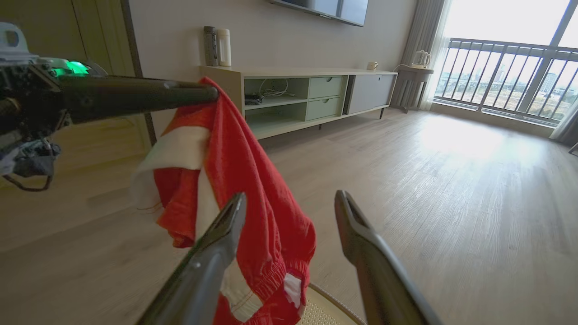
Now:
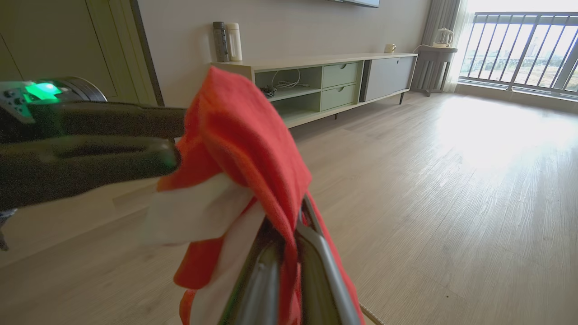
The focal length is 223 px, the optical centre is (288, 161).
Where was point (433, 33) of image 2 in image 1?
[412, 54]
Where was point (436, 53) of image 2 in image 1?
[414, 73]
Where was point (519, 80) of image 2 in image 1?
[488, 102]
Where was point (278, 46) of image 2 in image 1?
[267, 55]
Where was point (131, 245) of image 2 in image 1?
[106, 248]
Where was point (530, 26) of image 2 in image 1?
[498, 54]
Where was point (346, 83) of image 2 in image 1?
[331, 95]
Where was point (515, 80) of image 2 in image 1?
[484, 102]
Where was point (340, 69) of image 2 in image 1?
[326, 82]
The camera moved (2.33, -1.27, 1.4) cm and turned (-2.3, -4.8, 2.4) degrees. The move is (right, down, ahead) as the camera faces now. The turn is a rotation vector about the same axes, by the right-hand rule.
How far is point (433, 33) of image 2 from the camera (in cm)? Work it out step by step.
Same point in image 1: (412, 54)
Lens distortion: small
Corrected for the turn = (412, 54) rotated by (2.3, 4.8, -2.4) degrees = (436, 31)
Parallax in x = 436 − 433 = 3 px, too small to triangulate
Depth ≈ 274.1 cm
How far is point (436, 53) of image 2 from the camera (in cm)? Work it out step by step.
Same point in image 1: (414, 73)
Lens distortion: small
Corrected for the turn = (414, 73) rotated by (2.3, 4.8, -2.4) degrees = (438, 51)
Parallax in x = 438 − 436 = 2 px, too small to triangulate
Depth ≈ 256.8 cm
